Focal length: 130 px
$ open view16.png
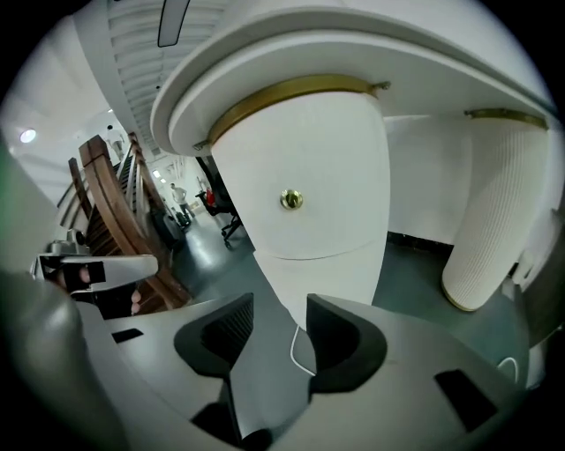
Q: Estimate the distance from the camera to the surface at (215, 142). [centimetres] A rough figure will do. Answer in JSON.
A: {"estimate_cm": 17}
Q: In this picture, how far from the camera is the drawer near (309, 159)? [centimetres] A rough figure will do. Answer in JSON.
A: {"estimate_cm": 14}
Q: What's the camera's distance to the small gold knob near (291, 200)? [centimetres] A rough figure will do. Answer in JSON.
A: {"estimate_cm": 15}
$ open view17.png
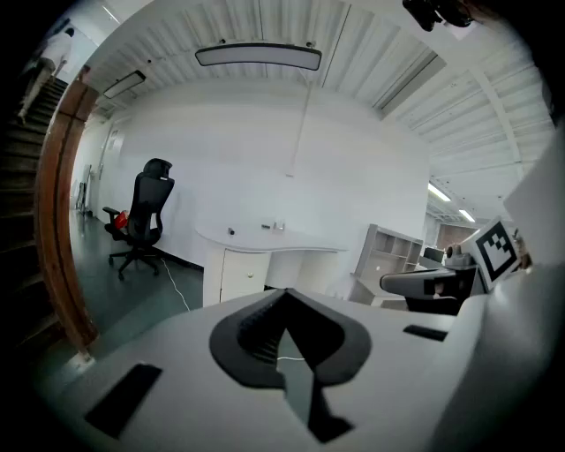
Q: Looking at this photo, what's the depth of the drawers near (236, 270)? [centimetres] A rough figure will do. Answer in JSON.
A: {"estimate_cm": 60}
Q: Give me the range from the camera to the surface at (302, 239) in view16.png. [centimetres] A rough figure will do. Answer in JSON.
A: {"estimate_cm": 19}
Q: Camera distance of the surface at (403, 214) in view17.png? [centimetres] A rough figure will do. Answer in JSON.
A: {"estimate_cm": 131}
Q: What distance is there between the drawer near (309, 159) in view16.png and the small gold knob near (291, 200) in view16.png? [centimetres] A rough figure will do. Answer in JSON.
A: {"estimate_cm": 5}
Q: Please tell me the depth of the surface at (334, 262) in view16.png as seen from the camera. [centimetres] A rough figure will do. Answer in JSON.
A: {"estimate_cm": 21}
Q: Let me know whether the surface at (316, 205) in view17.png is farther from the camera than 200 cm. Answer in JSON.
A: {"estimate": false}
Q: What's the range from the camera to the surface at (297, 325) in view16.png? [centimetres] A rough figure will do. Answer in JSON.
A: {"estimate_cm": 52}
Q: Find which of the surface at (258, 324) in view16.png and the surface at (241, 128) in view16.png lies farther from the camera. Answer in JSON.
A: {"estimate": "surface at (258, 324) in view16.png"}
